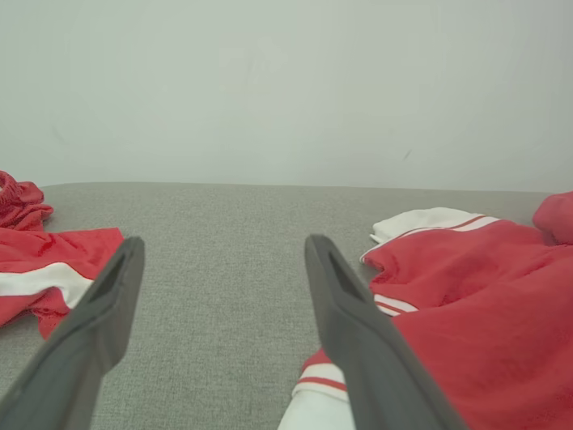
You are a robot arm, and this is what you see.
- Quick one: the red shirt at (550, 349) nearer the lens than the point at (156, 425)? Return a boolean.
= false
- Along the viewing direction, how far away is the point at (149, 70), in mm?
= 588
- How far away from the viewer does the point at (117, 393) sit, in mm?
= 211
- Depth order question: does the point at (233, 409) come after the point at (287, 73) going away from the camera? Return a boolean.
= false
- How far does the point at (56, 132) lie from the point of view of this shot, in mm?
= 604
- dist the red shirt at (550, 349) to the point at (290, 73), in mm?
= 499
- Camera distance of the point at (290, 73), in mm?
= 615
